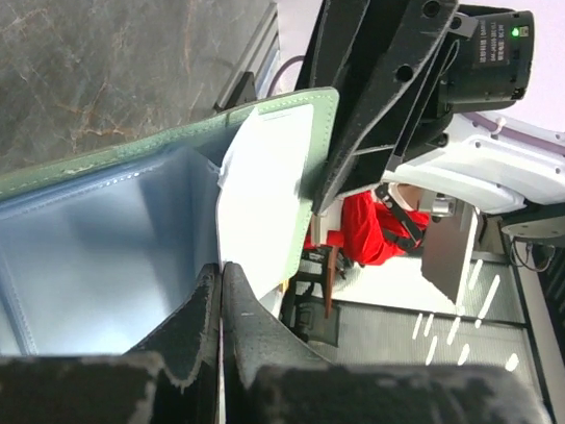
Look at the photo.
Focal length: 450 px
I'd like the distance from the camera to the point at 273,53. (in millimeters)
approx. 699 mm
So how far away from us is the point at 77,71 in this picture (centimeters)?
approx. 21.9 cm
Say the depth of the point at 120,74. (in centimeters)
approx. 26.0 cm
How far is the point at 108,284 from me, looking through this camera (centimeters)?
approx. 13.6 cm
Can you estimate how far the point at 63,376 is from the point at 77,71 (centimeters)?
approx. 22.4 cm
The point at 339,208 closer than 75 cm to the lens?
no
